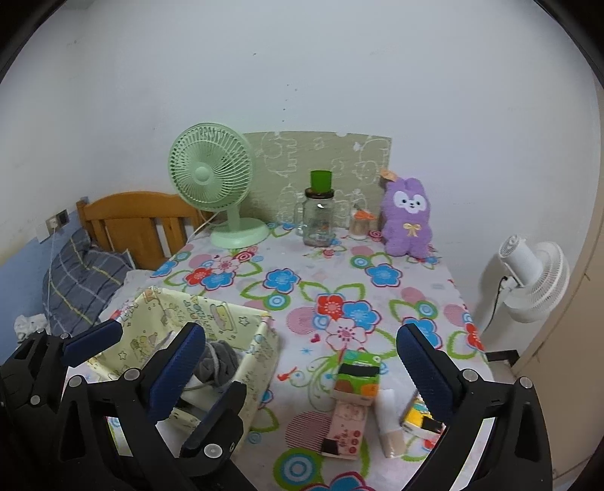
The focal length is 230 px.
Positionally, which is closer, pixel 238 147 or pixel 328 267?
pixel 238 147

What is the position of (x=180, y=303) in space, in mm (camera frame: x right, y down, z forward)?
(-163, 60, 284)

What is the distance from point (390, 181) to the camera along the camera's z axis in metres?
0.575

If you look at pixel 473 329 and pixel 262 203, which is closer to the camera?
pixel 473 329

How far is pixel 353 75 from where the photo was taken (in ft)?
1.523

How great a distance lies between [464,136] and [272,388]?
2.477ft

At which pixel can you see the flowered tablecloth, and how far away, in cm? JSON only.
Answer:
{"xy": [302, 264], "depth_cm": 52.3}

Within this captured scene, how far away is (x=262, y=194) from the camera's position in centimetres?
69.8

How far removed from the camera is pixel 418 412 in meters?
0.202

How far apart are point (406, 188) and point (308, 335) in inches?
18.18

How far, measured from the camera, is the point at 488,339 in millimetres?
834

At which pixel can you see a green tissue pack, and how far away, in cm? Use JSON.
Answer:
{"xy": [357, 374], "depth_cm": 25.9}

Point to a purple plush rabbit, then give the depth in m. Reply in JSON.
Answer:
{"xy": [408, 219], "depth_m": 0.522}

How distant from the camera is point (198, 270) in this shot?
50.5 cm

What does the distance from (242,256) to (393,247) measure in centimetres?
37.1

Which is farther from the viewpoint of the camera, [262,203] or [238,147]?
[262,203]

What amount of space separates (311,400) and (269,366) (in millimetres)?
70

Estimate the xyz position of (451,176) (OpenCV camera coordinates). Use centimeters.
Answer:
(44.3, -24.2, 54.4)

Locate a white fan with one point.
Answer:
[532, 279]

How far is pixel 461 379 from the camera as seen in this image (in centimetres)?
6.0

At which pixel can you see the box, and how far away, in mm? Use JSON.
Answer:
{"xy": [227, 313], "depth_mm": 270}

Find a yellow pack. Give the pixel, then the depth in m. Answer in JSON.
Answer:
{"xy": [419, 416], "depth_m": 0.197}

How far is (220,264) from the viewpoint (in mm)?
524
